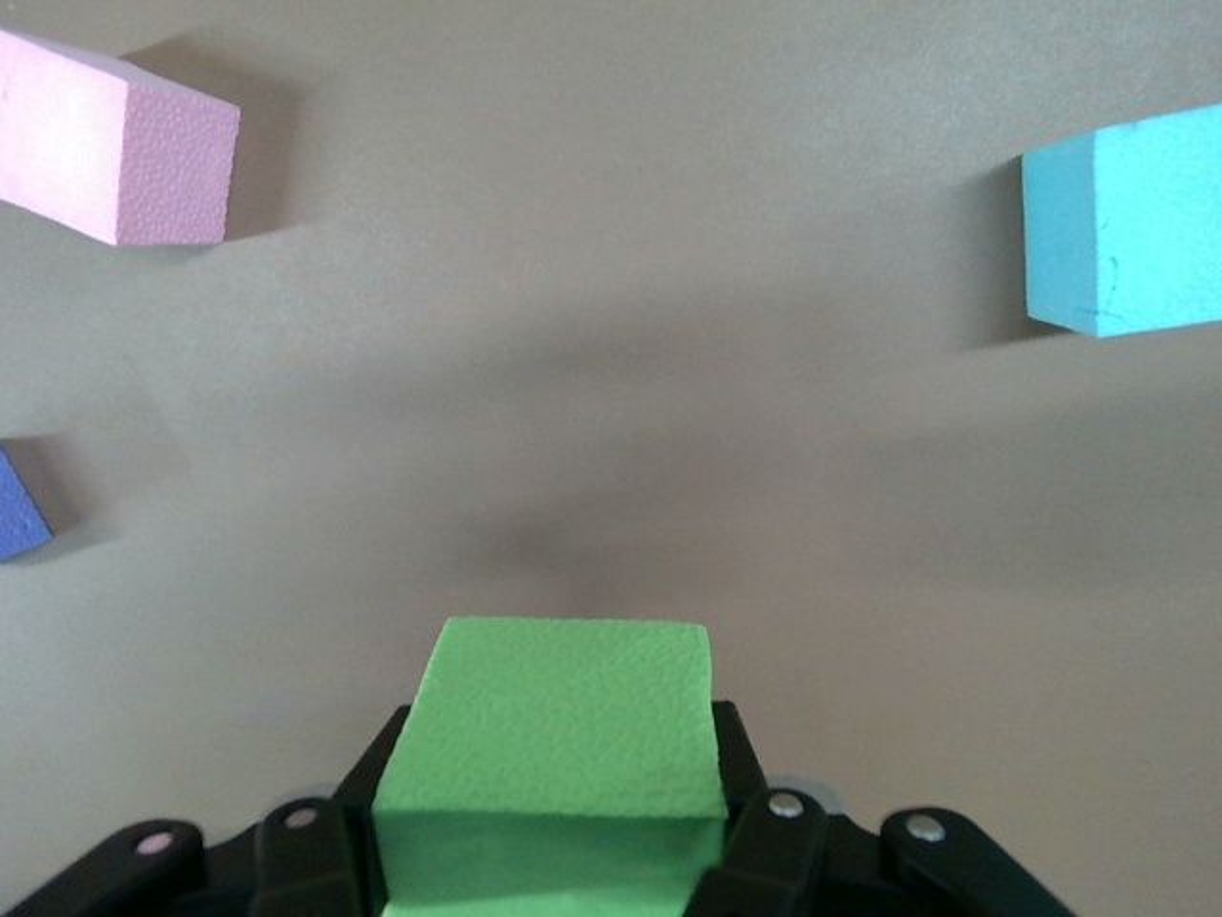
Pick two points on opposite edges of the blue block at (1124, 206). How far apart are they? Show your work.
Physical span ~ 5.7 cm
Edge pixels: (1121, 125), (1129, 331)
Span in the image = sqrt((1129 - 1121)**2 + (331 - 125)**2) = 206 px
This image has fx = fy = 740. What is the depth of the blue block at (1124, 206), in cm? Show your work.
Depth = focal length * physical span / span in the image = 740 * 5.7 / 206 = 20.5 cm
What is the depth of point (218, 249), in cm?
33.9
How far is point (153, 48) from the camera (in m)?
0.317
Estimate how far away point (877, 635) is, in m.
0.326
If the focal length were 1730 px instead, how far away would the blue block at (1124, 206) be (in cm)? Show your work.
Depth = focal length * physical span / span in the image = 1730 * 5.7 / 206 = 47.9 cm
